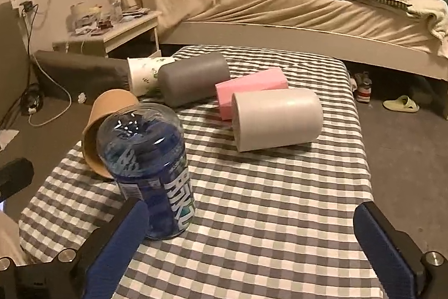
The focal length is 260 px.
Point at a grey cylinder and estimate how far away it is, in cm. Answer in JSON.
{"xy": [189, 79], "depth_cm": 36.8}
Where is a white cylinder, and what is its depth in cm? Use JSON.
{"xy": [284, 116], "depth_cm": 28.8}
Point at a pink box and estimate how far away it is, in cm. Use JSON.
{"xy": [267, 79], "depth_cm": 34.6}
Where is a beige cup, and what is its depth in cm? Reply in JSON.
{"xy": [111, 101], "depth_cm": 26.5}
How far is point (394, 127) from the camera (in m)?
1.216
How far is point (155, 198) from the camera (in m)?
0.185
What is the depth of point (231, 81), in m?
0.356
